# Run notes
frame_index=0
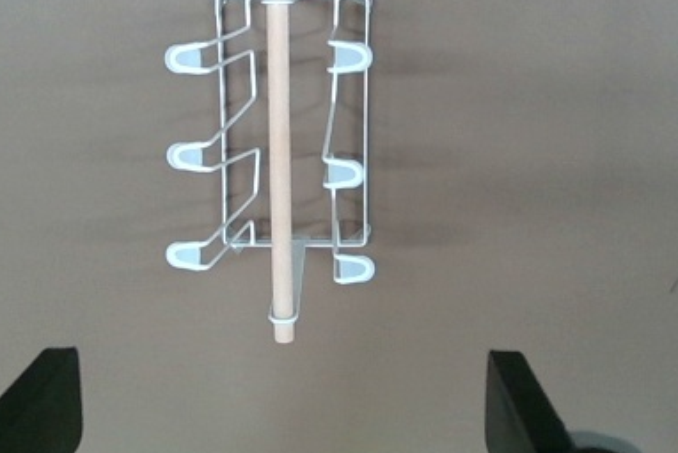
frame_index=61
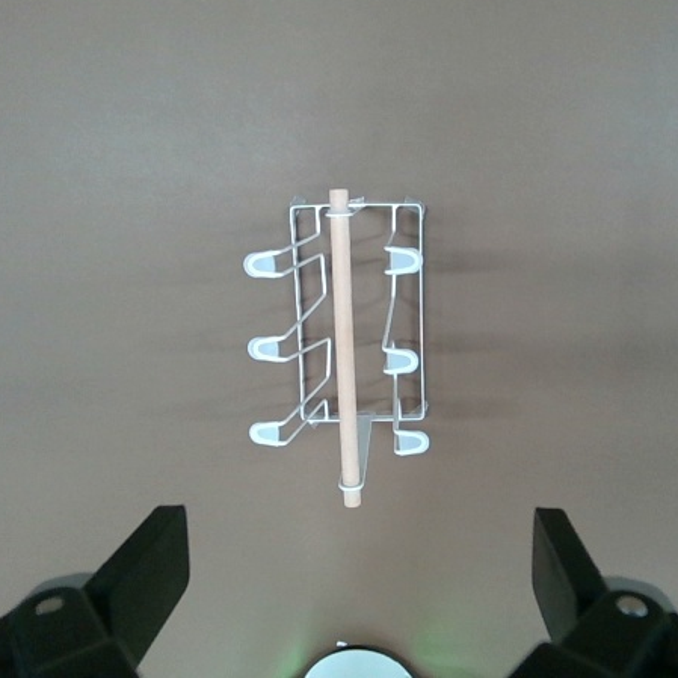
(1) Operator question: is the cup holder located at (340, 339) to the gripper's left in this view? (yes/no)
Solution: yes
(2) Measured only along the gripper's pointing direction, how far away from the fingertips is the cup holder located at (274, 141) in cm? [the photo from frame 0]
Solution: ~29 centimetres
